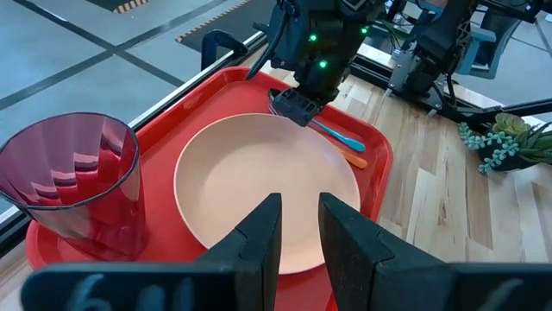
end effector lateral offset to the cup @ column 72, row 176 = Left 19.8 centimeters
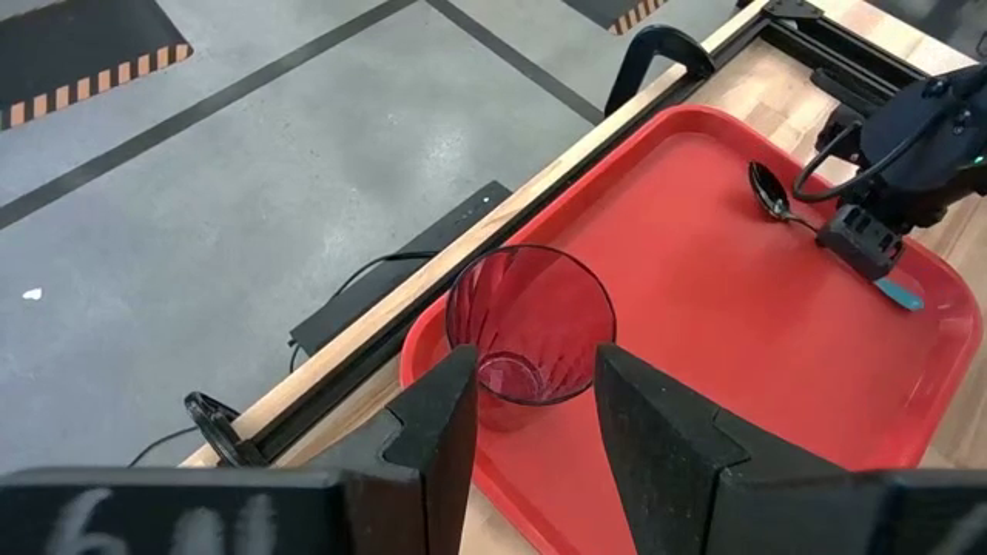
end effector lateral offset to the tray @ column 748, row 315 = Right 22.0 centimeters
